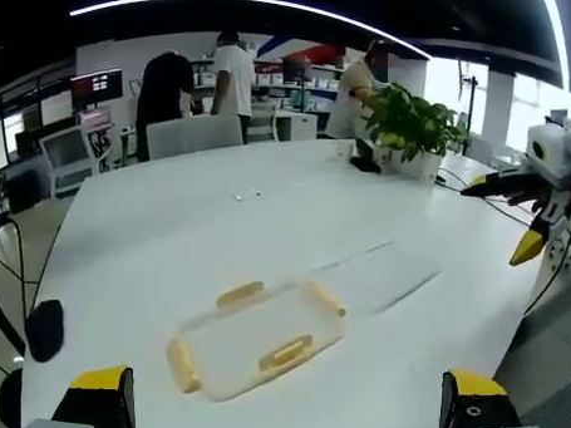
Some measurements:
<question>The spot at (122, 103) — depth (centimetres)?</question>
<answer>307.1 cm.</answer>
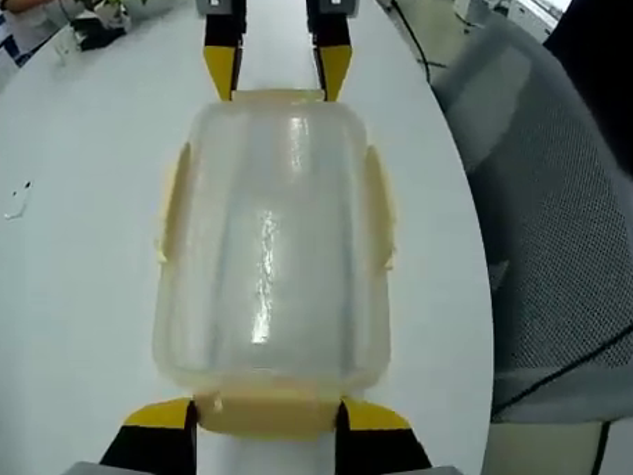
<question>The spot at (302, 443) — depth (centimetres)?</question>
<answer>18.2 cm.</answer>
